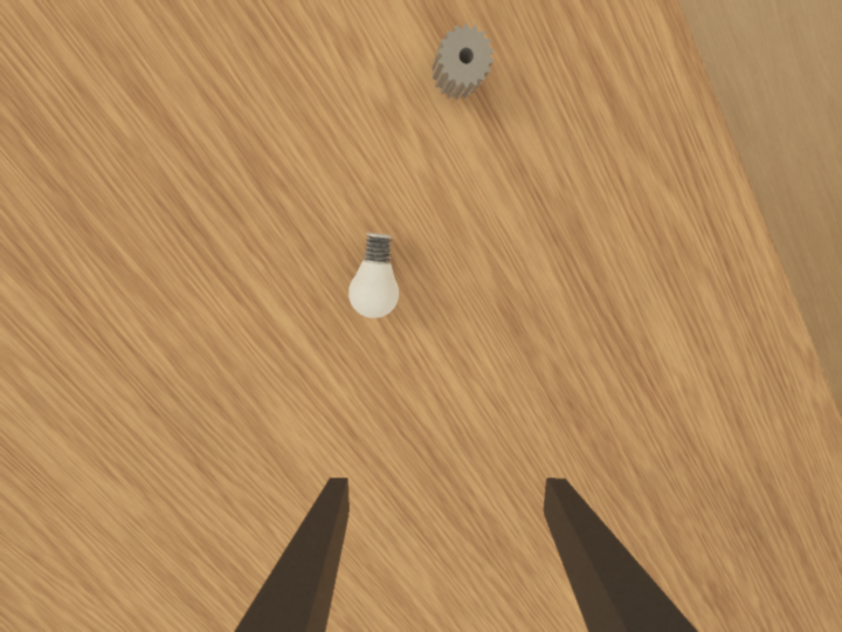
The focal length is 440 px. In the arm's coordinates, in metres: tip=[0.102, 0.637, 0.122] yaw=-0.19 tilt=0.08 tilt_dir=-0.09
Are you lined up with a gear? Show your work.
Gear: at (457, 71)
Where the gripper would land: (421, 386)
Error right in the image ≈ 0.010 m
Error up in the image ≈ 0.135 m
Image right, in the arm's axes = (cos(yaw), sin(yaw)) = (cos(-0.19), sin(-0.19)) = (0.982, -0.189)
Image up, in the arm's axes = (-sin(yaw), cos(yaw)) = (0.189, 0.982)
Move = error right * image right + error up * image up = 0.010 * (0.982, -0.189) + 0.135 * (0.189, 0.982) = (0.035, 0.131) m
Goal = tip + move = (0.102, 0.637) + (0.035, 0.131) = (0.137, 0.768) m
Length of the move = sqrt(0.035^2 + 0.131^2) = 0.136 m
Lined up (within 0.02 m)? 0.136 >= 0.02, so no
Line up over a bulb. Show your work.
Bulb: at (374, 279)
Where the gripper would land: (421, 386)
Error right in the image ≈ -0.022 m
Error up in the image ≈ 0.057 m
Image right, in the arm's axes = (cos(yaw), sin(yaw)) = (cos(-0.19), sin(-0.19)) = (0.982, -0.189)
Image up, in the arm's axes = (-sin(yaw), cos(yaw)) = (0.189, 0.982)
Move = error right * image right + error up * image up = -0.022 * (0.982, -0.189) + 0.057 * (0.189, 0.982) = (-0.011, 0.060) m
Goal = tip + move = (0.102, 0.637) + (-0.011, 0.060) = (0.091, 0.697) m
Length of the move = sqrt((-0.011)^2 + 0.060^2) = 0.061 m
Lined up already (within 0.02 m)? 0.061 >= 0.02, so no
